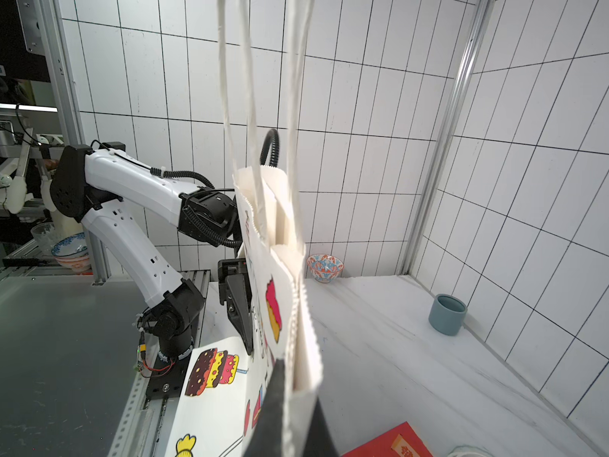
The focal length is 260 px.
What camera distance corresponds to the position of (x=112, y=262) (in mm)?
703

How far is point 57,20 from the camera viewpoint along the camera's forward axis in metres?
0.483

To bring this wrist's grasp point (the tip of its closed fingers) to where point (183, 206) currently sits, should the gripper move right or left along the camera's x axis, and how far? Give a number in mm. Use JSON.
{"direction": "left", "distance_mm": 173}

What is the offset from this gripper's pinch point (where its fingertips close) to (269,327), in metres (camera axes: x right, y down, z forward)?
(-0.010, -0.011, 0.015)

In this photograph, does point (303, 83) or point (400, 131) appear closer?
point (303, 83)

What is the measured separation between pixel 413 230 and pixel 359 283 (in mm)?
265

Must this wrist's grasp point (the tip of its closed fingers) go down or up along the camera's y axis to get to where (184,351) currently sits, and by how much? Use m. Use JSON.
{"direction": "down", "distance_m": 0.182}

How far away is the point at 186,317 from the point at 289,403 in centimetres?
46.9

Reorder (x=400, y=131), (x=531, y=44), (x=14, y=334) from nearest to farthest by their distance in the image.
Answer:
(x=14, y=334)
(x=531, y=44)
(x=400, y=131)

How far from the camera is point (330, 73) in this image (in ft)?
2.201

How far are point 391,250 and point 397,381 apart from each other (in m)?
0.478

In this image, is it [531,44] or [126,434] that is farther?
[531,44]

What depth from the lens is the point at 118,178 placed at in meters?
0.374

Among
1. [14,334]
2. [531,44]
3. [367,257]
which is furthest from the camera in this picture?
[367,257]

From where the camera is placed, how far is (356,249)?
91.1cm

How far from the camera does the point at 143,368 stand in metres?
0.474

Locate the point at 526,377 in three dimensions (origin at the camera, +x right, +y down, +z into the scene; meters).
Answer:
(0.499, 0.314, 0.607)

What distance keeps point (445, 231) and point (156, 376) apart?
842 mm

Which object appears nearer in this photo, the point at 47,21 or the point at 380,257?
the point at 47,21

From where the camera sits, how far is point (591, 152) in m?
0.509

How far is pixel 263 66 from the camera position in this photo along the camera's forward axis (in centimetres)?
62.1

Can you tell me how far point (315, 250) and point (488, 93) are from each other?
2.033 ft

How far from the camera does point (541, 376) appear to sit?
58.2 cm

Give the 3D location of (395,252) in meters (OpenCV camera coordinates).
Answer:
(0.329, 0.083, 0.958)

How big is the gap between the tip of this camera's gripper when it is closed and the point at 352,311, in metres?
0.661

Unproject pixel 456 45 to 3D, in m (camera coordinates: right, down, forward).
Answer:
(0.417, -0.470, 0.732)

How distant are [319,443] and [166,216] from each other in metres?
0.384
